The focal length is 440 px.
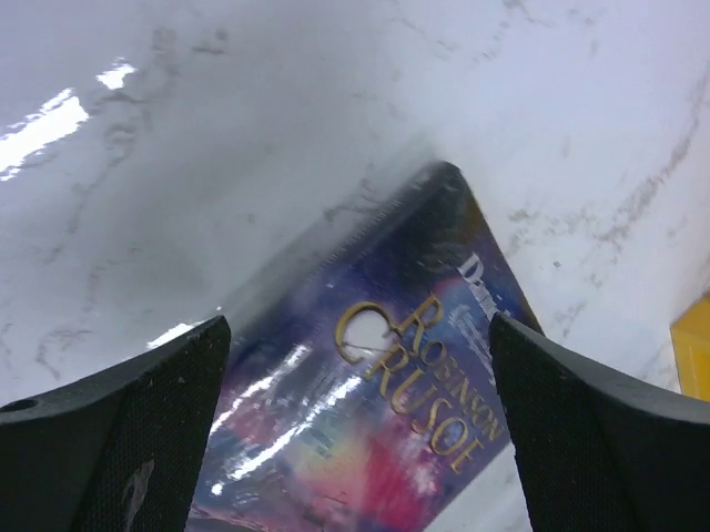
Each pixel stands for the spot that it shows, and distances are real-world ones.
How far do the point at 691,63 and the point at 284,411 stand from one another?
27.1cm

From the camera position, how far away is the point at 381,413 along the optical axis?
0.609 ft

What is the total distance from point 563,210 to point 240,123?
16.5 centimetres

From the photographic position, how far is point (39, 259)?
0.439 feet

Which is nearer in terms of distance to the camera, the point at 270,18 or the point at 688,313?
the point at 270,18

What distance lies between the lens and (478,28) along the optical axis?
17.2 centimetres

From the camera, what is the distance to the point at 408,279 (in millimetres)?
171

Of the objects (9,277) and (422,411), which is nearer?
(9,277)

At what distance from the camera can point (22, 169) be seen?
0.411ft

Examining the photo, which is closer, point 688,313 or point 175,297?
point 175,297

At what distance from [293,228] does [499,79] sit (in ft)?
0.356

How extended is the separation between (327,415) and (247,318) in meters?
0.050

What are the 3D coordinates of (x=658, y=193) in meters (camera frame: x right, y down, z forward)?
(0.174, -0.043, 0.252)

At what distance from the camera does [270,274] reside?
16.7 cm

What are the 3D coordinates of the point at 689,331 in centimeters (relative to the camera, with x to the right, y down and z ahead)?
(22.4, 4.4, 29.3)

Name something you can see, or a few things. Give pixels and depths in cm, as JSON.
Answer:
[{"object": "purple book titled Robinson Crusoe", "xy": [388, 411], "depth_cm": 18.7}]

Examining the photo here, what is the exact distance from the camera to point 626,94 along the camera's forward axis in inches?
8.54

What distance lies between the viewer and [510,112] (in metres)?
0.191
